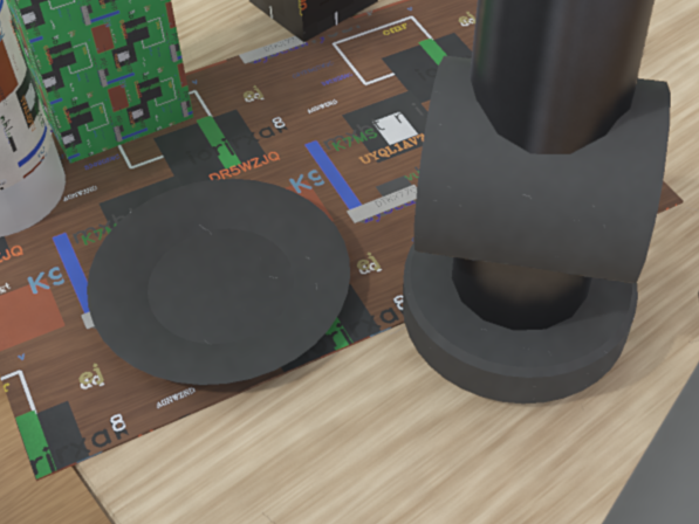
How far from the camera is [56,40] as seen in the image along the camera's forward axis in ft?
2.11

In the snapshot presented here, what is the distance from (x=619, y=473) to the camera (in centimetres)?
55.8

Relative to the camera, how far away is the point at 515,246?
0.50 m

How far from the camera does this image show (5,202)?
0.66 meters

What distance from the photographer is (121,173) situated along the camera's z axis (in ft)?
2.33

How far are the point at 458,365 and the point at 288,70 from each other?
0.997ft

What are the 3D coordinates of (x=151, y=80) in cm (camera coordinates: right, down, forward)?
(-13.5, -12.4, 70.1)

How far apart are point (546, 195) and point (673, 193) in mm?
236

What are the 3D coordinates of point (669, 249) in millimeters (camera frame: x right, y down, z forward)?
(203, -8, 657)

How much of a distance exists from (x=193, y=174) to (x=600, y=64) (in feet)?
1.10

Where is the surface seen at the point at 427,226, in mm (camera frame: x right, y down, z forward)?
(38, -18, 506)

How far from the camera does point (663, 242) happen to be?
661 mm

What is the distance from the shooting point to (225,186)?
0.68 meters

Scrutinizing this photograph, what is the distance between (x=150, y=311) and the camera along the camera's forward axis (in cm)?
62.7

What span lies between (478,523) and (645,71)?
1.276 ft

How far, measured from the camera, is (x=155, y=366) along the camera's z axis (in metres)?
0.59
